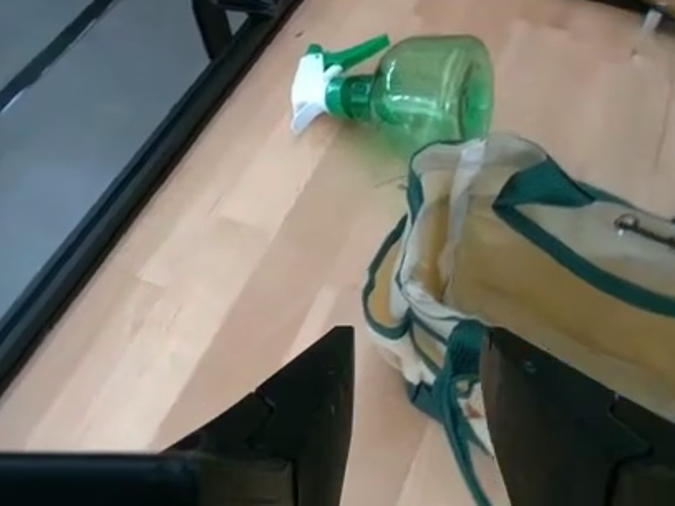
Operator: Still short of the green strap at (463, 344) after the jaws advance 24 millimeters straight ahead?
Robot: Yes
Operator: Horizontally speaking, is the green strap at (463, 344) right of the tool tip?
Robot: Yes
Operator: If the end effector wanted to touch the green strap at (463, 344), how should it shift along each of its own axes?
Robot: 20 millimeters to the right, 29 millimeters down, 54 millimeters forward
